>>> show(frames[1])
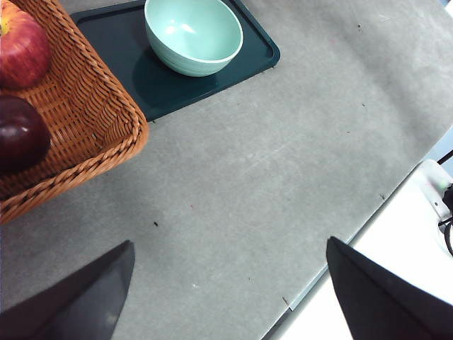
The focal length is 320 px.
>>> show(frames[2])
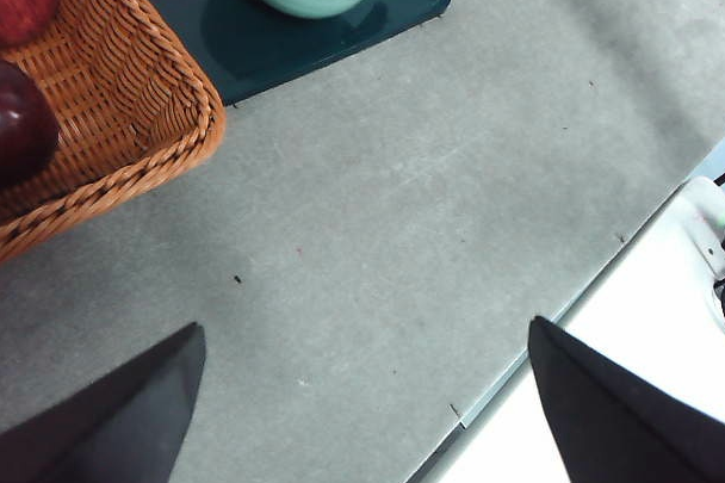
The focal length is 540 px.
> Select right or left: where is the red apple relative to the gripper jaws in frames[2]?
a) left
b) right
a
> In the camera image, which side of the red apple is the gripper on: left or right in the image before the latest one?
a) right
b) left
a
